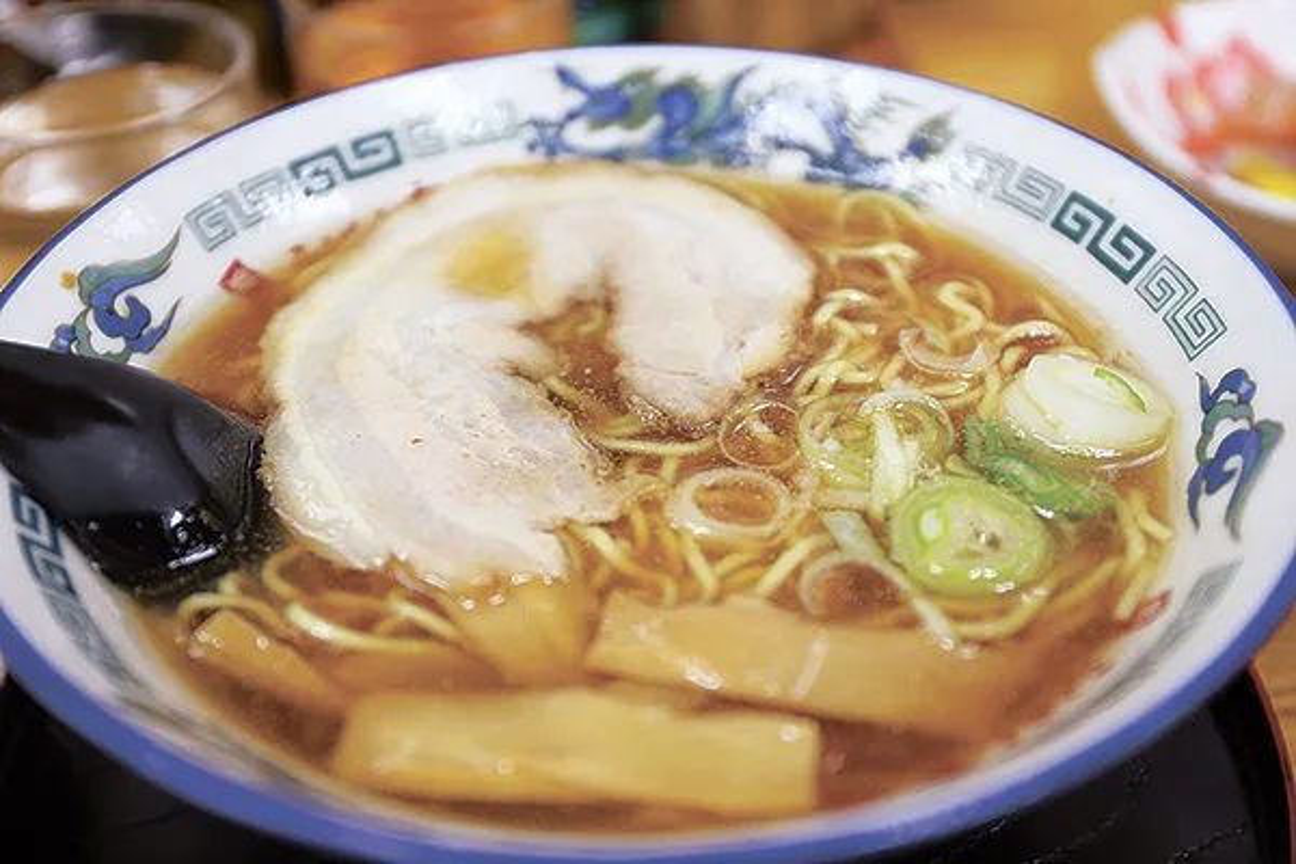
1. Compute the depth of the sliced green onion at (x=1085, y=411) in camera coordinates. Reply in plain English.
Depth: 9.9 inches.
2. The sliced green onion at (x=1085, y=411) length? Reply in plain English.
I'd guess 0.9 inches.
